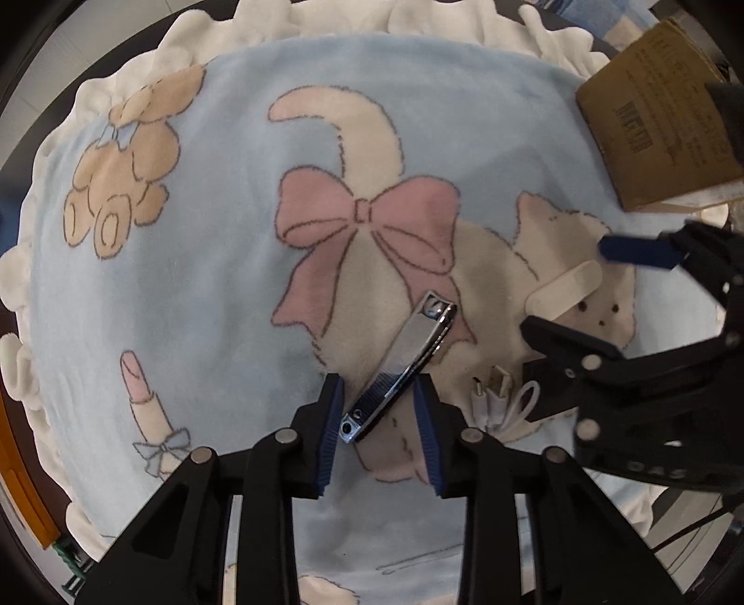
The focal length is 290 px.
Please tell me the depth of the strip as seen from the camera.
approximately 13.1 centimeters
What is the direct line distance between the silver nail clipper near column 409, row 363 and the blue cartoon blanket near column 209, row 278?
approximately 9.8 centimeters
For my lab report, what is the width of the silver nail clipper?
approximately 1.6 centimeters
